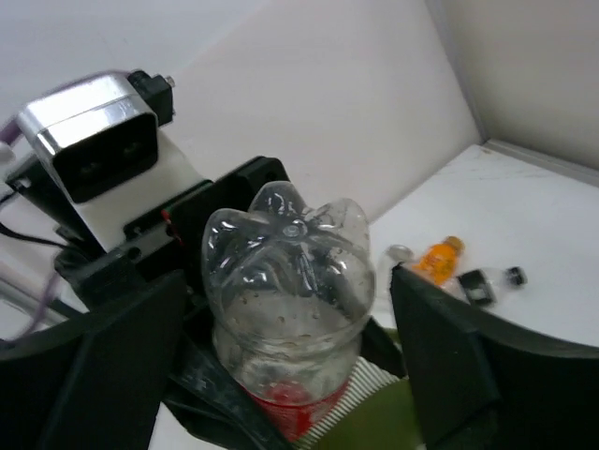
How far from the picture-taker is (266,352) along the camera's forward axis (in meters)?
0.136

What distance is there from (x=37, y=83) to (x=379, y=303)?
2.488ft

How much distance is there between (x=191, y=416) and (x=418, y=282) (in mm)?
124

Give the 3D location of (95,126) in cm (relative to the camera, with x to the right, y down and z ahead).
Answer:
(-7.5, -3.7, 13.4)

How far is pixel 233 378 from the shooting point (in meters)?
0.142

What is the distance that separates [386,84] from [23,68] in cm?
70.5

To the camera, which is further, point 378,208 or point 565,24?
point 378,208

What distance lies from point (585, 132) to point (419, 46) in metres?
0.380

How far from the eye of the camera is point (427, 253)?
712 mm

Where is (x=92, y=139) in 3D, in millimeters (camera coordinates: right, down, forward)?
(-76, -32, 134)

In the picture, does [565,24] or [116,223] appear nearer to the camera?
[116,223]

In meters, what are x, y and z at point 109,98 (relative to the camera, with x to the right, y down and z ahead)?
(-0.072, -0.048, 0.138)

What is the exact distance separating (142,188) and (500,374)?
160 millimetres

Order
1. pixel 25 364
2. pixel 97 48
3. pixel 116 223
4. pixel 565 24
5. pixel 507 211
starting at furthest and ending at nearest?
1. pixel 507 211
2. pixel 97 48
3. pixel 565 24
4. pixel 116 223
5. pixel 25 364

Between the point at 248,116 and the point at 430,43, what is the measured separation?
0.450 metres

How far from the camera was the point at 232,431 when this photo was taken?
0.514 ft

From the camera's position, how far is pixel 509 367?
63 millimetres

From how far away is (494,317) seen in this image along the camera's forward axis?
9.0 centimetres

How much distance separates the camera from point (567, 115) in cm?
71.0

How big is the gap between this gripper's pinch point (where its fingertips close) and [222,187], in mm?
62

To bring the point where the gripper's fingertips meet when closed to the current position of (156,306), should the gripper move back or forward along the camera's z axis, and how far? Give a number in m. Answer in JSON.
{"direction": "back", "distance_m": 0.032}

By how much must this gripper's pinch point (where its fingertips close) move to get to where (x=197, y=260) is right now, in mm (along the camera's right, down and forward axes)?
(-46, -3, 31)

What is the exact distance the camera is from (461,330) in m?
0.083

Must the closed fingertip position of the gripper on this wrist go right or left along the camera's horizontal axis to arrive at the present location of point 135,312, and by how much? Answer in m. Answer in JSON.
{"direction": "left", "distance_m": 0.041}

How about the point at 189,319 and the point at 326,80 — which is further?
the point at 326,80

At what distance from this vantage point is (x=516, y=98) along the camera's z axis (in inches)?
31.62

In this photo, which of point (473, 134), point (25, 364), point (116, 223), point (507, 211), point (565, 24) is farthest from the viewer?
point (473, 134)
